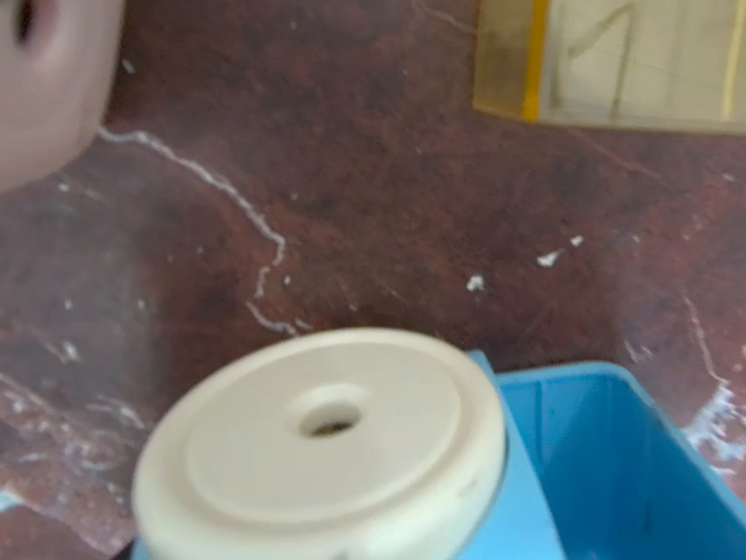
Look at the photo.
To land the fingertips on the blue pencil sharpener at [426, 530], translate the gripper 2 millimeters left, 36 millimeters up and 25 millimeters back.
